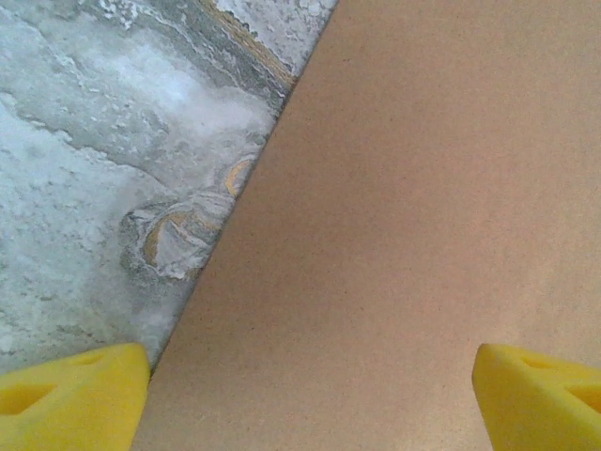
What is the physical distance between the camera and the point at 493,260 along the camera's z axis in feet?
0.52

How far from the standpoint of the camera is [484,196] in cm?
15.1

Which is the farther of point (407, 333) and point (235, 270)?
point (407, 333)

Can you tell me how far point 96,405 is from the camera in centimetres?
7.3

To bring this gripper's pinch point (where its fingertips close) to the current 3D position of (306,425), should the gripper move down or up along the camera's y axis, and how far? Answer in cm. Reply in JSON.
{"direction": "down", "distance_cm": 3.1}

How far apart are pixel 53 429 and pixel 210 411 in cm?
4.9

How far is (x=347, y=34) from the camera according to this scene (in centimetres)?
10.9

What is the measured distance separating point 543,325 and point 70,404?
205mm

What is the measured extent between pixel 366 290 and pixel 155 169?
0.08 metres

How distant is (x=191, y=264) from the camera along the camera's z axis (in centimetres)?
9.6

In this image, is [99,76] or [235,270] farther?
[235,270]

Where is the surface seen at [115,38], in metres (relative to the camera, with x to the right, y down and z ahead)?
(-0.042, -0.042, 0.081)

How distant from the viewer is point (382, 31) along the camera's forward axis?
115 millimetres

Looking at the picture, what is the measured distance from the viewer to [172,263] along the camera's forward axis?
0.307 feet

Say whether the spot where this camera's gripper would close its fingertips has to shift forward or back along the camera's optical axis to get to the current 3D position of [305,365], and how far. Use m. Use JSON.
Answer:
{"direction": "forward", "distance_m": 0.025}

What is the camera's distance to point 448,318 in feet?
0.49

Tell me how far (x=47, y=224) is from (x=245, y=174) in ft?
0.15

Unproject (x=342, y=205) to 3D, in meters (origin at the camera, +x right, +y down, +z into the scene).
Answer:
(0.012, -0.007, 0.116)

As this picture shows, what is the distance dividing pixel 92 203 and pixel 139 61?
3.4 cm

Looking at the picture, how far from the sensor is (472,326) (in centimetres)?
15.8

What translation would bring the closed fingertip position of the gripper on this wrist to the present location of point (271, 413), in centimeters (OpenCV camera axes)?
(-1.2, 2.3, 2.1)

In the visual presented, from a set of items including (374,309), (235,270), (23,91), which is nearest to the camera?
(23,91)

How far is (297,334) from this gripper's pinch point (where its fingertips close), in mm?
22

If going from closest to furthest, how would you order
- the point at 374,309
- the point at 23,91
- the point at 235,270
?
the point at 23,91, the point at 235,270, the point at 374,309

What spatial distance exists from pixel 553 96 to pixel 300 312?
15.0 cm

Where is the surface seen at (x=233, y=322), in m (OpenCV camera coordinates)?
(-0.020, 0.027, 0.104)

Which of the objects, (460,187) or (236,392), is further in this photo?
(460,187)
